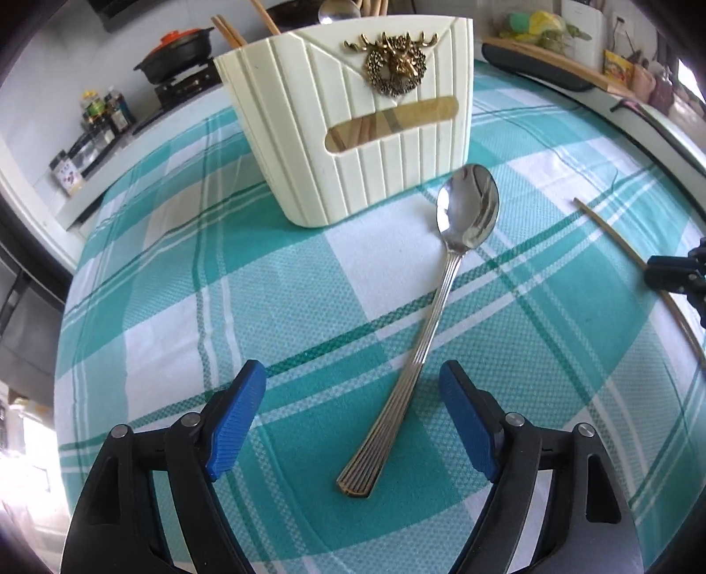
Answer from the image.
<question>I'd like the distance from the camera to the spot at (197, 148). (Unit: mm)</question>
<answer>329</answer>
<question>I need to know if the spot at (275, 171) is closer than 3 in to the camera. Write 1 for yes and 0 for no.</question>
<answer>0</answer>
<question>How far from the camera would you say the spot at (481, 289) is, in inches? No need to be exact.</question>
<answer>5</answer>
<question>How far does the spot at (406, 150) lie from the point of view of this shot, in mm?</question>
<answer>155</answer>
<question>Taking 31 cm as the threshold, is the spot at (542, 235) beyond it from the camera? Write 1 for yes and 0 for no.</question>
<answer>0</answer>
